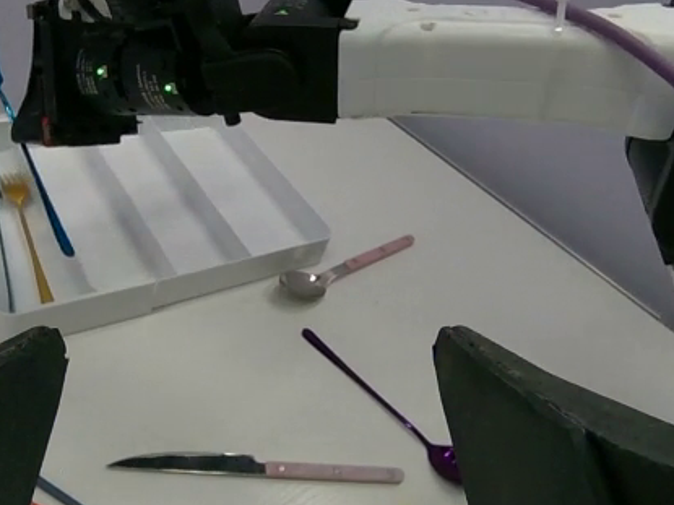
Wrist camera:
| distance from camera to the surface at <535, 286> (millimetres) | 767 |
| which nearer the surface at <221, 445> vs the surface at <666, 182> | surface at <666, 182> |
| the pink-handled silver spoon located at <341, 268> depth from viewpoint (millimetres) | 681 |
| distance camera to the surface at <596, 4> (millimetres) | 776 |
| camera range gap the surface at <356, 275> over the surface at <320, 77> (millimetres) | 335 |
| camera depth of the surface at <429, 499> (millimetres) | 515 |
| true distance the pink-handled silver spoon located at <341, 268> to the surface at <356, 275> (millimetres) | 18 |
